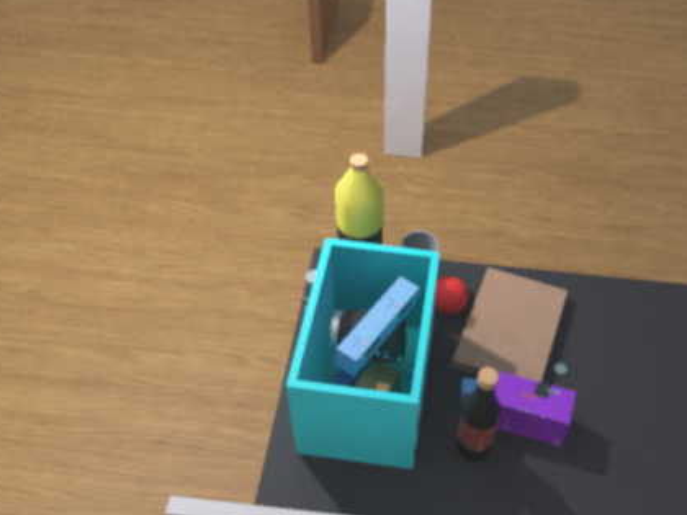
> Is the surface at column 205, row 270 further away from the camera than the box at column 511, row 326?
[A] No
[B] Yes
B
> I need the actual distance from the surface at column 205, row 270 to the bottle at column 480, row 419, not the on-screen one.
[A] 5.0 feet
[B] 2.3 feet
A
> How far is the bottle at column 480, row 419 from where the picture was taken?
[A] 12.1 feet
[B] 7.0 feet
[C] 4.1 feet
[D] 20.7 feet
C
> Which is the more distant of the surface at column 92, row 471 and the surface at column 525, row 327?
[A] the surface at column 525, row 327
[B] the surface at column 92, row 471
B
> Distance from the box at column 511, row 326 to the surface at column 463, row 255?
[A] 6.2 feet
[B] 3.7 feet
B
